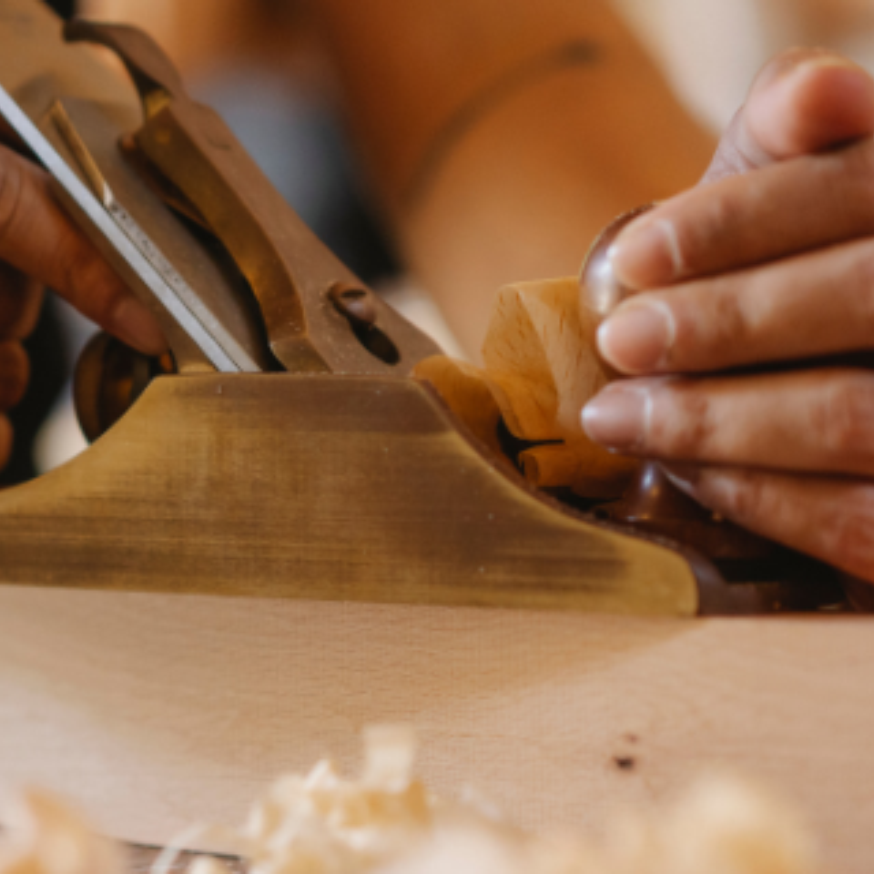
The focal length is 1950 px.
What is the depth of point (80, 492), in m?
0.386
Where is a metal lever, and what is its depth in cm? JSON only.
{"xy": [258, 228], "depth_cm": 41.7}
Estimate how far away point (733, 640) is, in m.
0.330
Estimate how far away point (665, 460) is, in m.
0.352
